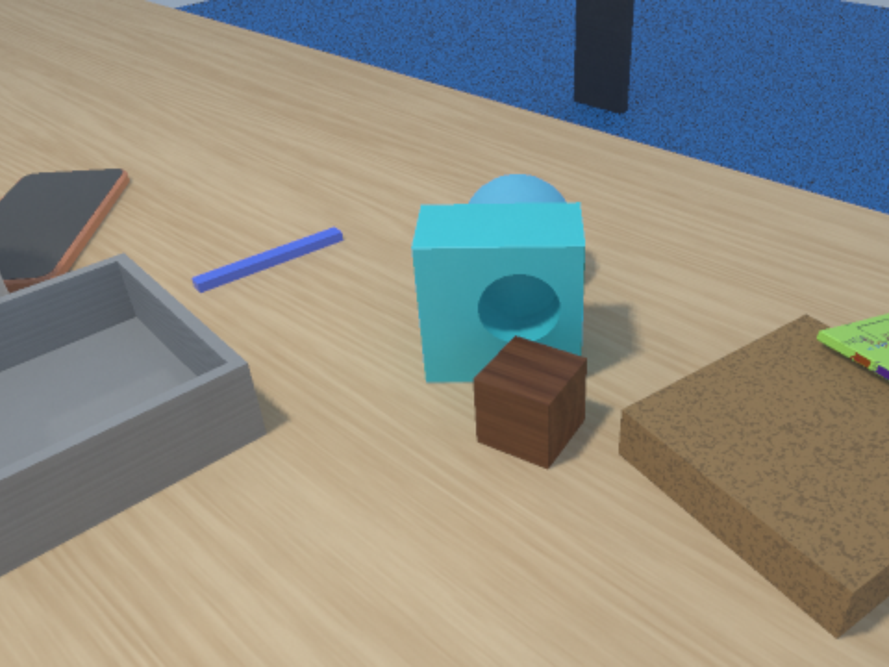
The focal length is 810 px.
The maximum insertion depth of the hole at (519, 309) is 0.02 m.
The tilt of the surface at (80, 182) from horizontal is 0°.
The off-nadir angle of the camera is 55°.
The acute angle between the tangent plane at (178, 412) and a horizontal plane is 90°.
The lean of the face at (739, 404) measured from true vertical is 90°.
